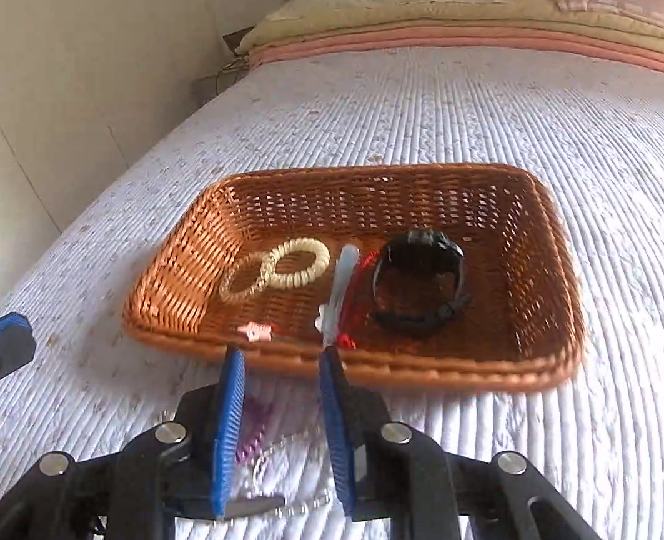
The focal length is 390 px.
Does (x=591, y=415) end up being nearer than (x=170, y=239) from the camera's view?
Yes

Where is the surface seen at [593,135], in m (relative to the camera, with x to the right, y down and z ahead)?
(0.377, -0.185, 0.431)

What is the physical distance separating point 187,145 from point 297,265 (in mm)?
449

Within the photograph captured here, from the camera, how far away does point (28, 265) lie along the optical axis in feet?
3.13

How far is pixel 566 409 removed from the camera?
0.20 meters

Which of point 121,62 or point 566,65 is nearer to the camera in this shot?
point 566,65

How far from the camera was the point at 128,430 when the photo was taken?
0.766 ft

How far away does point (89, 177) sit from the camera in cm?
116.6

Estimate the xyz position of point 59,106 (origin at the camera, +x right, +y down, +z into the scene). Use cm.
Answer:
(-91.0, -56.6, 98.2)

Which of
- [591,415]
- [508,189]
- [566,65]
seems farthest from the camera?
[566,65]

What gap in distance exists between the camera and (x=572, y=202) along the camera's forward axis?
0.33m

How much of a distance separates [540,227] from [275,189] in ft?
0.73

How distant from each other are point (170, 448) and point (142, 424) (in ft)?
0.68

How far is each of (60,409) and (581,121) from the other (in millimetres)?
740

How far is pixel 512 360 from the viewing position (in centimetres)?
21.9

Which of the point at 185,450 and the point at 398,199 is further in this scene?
the point at 398,199

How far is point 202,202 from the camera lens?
0.32 metres

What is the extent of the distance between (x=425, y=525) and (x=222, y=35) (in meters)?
2.23

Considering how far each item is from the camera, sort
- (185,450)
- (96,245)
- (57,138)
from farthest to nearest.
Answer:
(57,138)
(96,245)
(185,450)

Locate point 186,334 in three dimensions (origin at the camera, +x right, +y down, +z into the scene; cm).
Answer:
(-8.4, 3.8, 21.1)

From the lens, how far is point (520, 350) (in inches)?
8.58

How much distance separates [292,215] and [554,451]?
280mm

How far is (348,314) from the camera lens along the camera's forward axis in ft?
0.84
